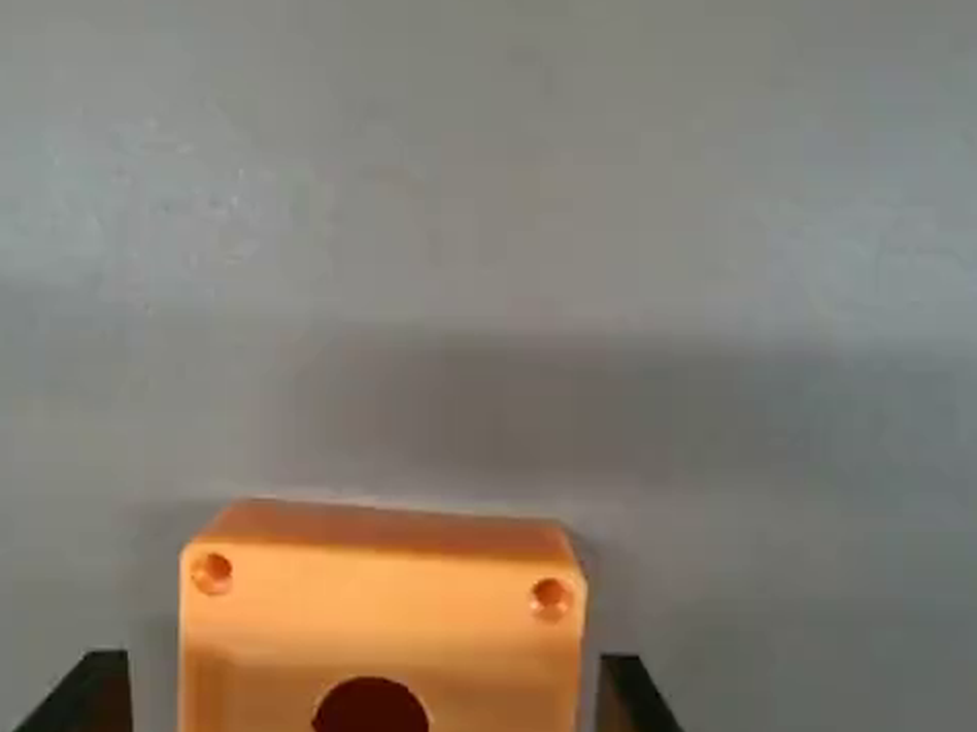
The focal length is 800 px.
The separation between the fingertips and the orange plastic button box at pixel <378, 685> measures 0.4 cm.
